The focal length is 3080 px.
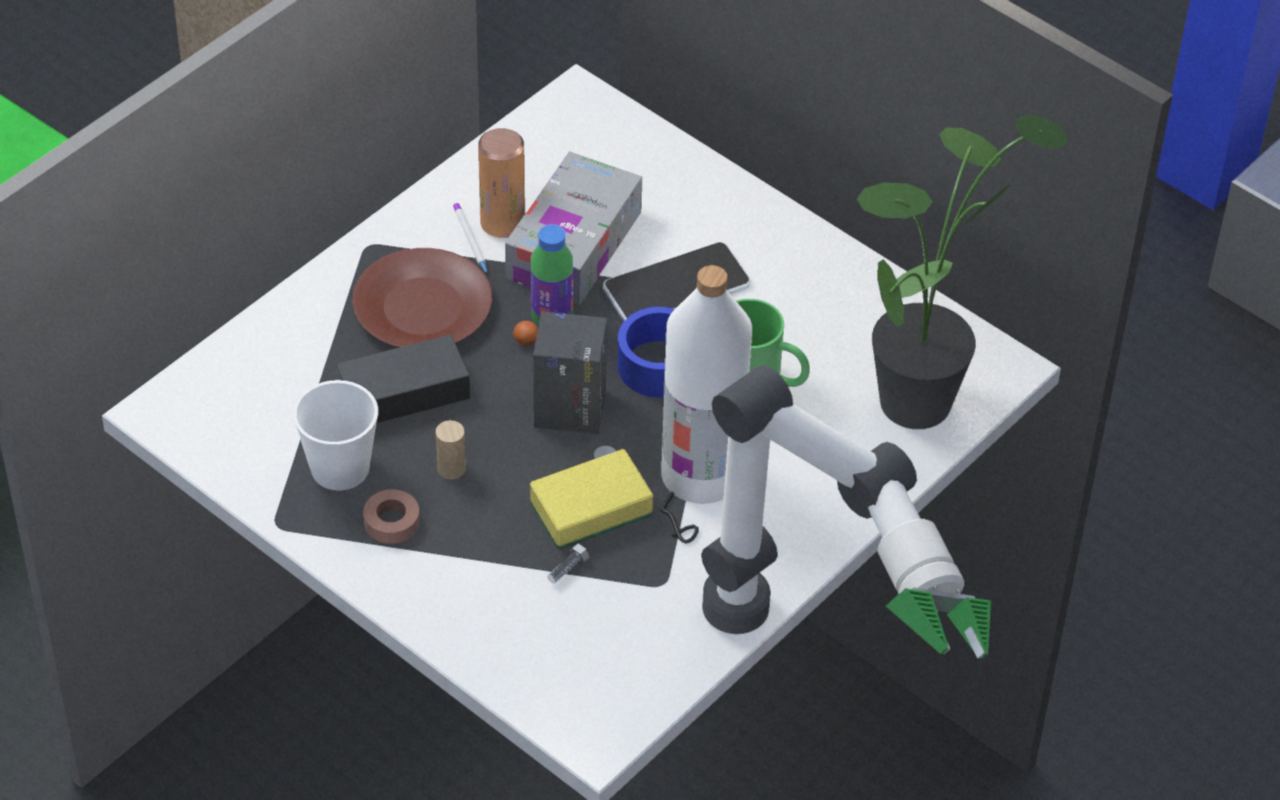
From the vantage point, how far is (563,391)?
3339mm

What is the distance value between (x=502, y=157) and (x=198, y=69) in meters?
0.362

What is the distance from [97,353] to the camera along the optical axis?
11.954 feet

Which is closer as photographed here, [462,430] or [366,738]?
[462,430]

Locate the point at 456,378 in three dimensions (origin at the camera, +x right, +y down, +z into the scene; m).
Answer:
(-0.202, -0.024, 3.384)

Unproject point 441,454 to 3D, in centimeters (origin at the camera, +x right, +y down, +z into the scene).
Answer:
(-21.4, 5.9, 331.4)

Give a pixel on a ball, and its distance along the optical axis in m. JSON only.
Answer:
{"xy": [525, 333], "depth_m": 3.451}

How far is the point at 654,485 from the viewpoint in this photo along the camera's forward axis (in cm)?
334.1

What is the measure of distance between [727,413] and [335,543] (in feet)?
1.750

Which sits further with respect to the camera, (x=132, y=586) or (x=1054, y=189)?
(x=132, y=586)

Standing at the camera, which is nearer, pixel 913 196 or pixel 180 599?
pixel 913 196

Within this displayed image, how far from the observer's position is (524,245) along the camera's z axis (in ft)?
11.452

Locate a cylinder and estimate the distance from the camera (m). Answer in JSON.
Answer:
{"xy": [450, 449], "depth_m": 3.303}

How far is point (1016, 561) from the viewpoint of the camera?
12.849ft

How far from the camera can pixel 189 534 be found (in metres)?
4.016

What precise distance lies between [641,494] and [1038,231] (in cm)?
58.3

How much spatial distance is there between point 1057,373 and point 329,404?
32.26 inches

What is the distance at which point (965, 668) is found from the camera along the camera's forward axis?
4.143 metres

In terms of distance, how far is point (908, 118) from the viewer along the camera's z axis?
3553mm
